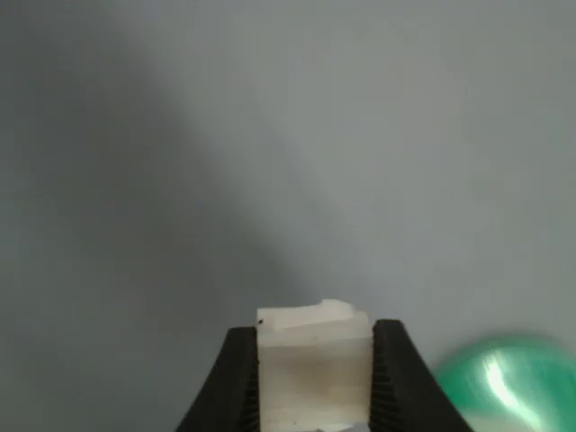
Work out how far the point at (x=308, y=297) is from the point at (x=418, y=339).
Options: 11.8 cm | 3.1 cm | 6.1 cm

11.8 cm

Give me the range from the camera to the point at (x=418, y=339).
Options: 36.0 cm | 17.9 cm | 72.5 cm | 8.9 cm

17.9 cm

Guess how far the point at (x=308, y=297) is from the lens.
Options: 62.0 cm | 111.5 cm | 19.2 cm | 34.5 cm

19.2 cm

